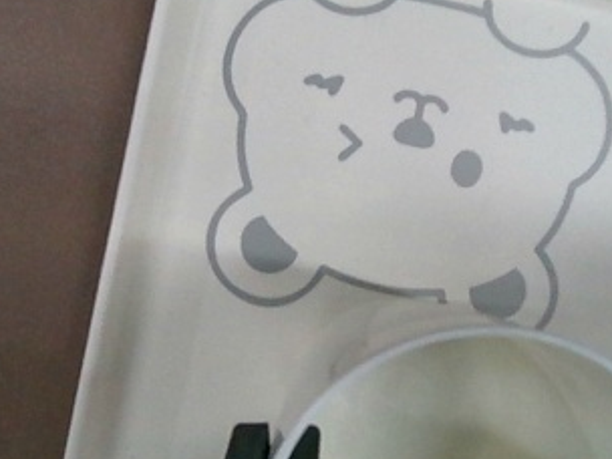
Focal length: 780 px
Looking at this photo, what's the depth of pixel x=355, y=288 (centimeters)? 20.6 cm
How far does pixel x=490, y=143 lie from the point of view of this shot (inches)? 8.0 in
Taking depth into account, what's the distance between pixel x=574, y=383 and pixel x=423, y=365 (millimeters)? 43 mm
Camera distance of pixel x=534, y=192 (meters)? 0.205 m
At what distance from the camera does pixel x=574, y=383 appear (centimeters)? 17.2 cm
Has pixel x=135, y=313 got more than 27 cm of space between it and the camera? no
